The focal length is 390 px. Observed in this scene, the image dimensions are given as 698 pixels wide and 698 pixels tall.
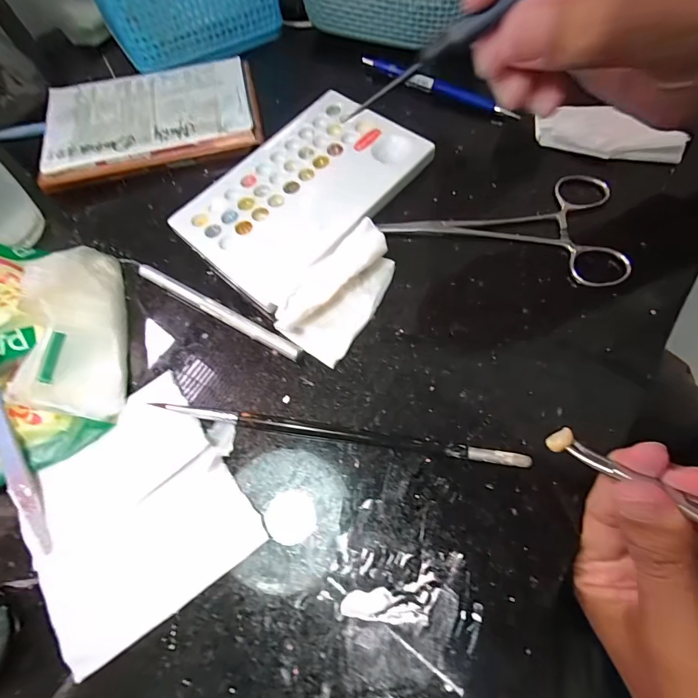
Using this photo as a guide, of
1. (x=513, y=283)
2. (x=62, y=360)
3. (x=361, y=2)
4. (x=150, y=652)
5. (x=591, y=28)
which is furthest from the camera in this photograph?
(x=361, y=2)

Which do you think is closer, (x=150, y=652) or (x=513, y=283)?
(x=150, y=652)

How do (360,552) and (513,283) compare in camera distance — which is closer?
(360,552)

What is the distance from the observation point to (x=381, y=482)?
183 millimetres

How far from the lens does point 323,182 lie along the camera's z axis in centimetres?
24.8

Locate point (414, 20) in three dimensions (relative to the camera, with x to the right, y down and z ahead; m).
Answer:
(0.052, -0.262, 0.308)

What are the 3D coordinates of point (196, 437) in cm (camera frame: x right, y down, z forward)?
(-7.6, 4.4, 19.3)

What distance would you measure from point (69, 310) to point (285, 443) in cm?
12.8

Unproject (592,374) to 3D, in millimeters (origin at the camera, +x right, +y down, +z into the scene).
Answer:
(123, 13, 195)

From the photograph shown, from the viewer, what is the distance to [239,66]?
0.298 metres

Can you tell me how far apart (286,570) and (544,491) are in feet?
0.400

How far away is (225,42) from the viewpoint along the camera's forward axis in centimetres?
31.1

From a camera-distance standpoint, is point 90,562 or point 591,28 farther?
point 90,562

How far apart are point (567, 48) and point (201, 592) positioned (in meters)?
0.242

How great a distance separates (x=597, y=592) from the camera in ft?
0.533

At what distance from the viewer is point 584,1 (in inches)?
4.33

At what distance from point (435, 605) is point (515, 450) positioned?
0.076 metres

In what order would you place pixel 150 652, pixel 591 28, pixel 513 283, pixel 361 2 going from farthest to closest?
pixel 361 2 > pixel 513 283 > pixel 150 652 > pixel 591 28

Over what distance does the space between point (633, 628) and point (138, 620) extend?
0.199 meters

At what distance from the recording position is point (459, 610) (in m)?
0.161

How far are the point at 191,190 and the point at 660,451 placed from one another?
0.302 m

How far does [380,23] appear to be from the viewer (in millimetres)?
318

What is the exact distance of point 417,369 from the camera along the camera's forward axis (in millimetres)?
204
